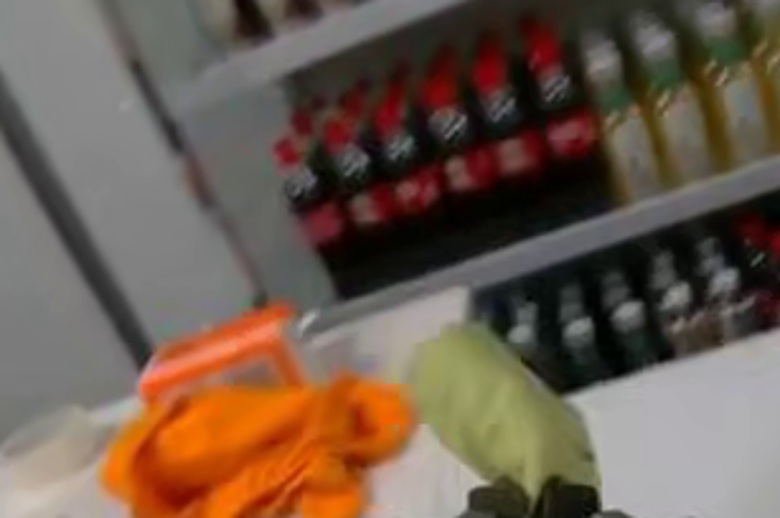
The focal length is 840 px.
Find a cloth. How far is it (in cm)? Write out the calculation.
Location: (235, 455)
Opposite edges: (105, 482), (405, 440)
Size in pixels = sqrt((405 - 105)^2 + (482 - 440)^2) = 303 px
Physical size ≈ 23.9 cm
Depth = focal length * physical size / size in pixels = 840 * 23.9 / 303 = 66.3 cm
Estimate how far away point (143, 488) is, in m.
0.662
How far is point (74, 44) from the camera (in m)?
1.616
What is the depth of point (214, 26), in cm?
105.9
